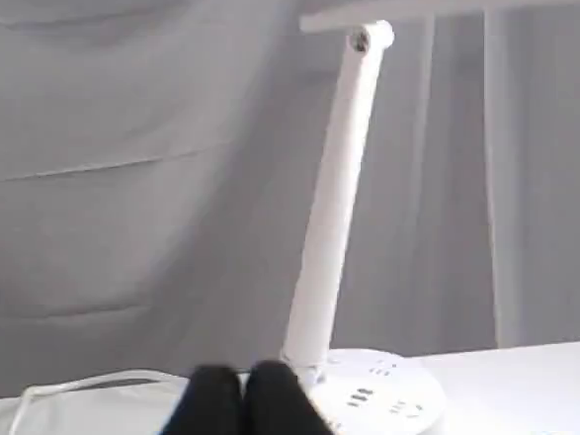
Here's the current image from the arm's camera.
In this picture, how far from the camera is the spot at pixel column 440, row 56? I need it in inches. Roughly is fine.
~57 inches
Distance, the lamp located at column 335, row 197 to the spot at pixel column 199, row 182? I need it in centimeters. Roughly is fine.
~91 centimeters
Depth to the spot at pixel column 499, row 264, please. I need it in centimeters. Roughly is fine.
~154 centimeters
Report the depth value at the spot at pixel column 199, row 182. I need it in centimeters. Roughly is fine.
~153 centimeters
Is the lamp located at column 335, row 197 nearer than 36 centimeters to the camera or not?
no
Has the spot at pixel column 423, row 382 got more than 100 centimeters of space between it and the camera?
no
